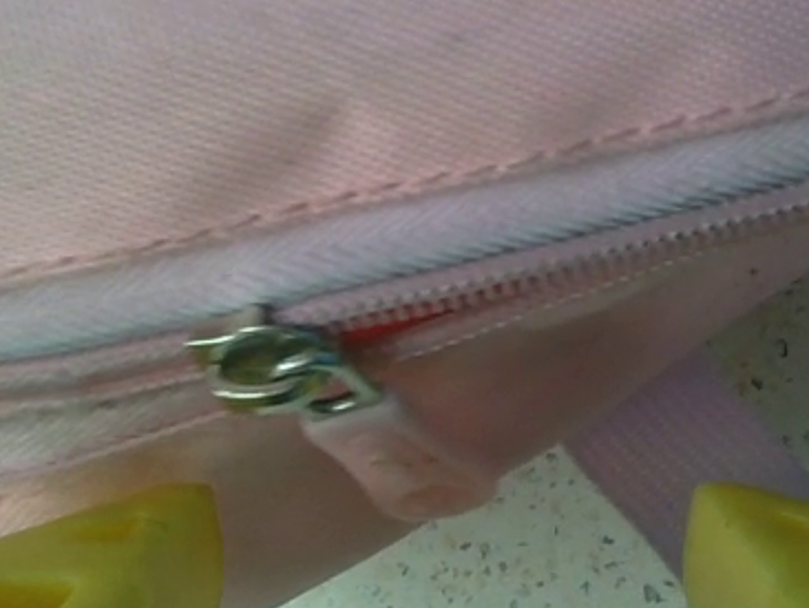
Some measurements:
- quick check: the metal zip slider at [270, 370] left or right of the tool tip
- Left
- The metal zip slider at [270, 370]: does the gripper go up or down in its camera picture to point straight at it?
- Up
